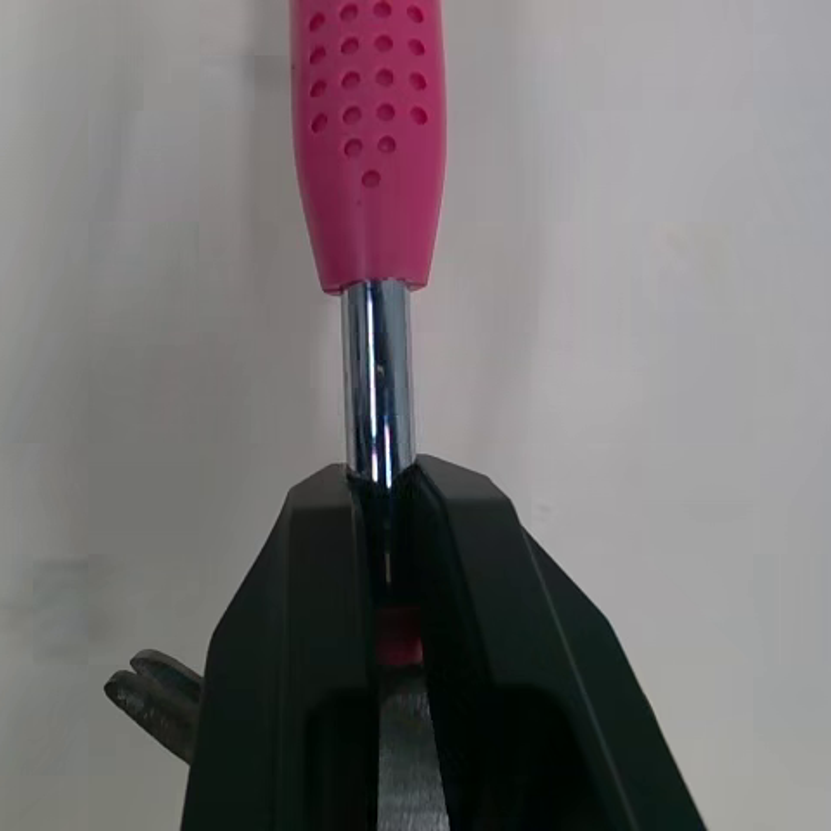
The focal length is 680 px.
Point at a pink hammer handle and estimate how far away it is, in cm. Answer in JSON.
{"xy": [366, 56], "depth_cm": 9.5}
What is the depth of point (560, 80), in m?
0.17
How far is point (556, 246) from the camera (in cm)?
17.1
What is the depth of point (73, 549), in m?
0.17
